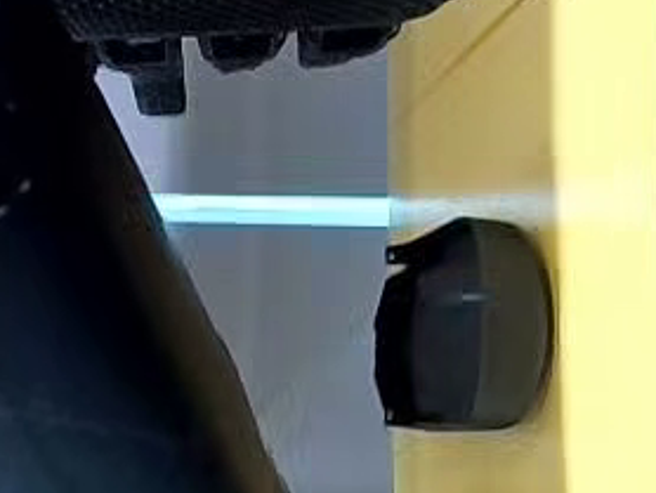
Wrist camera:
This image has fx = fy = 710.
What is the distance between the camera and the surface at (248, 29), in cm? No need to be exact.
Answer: Its depth is about 8 cm.
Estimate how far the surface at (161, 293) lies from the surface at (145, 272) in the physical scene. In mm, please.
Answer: About 3 mm, straight-line.
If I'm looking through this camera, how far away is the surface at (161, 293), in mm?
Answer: Close to 66 mm.
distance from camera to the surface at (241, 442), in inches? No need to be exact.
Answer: About 3 in from the camera.
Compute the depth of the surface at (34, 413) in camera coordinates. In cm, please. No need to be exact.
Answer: 6 cm or so.
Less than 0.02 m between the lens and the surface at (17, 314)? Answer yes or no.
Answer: no
